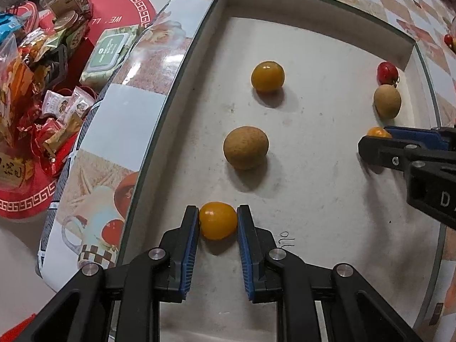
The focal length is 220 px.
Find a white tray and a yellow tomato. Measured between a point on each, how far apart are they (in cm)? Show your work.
White tray: at (306, 215), depth ≈ 12.8 cm
Yellow tomato: at (218, 220), depth ≈ 11.1 cm
Gap across the image ≈ 5.6 cm
Depth gap = 12.8 - 11.1 = 1.7 cm
Total distance = sqrt(gap across the image^2 + depth gap^2) = sqrt(5.6^2 + 1.7^2) = 5.9 cm
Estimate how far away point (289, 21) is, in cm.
17.9
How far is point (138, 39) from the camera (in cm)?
18.6
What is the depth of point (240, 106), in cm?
15.2
